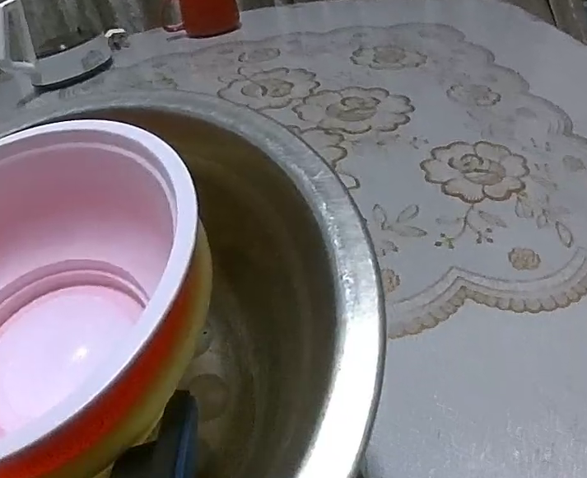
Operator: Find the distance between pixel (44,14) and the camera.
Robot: 23.9 in
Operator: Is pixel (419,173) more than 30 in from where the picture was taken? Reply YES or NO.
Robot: NO
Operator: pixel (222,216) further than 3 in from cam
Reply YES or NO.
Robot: YES
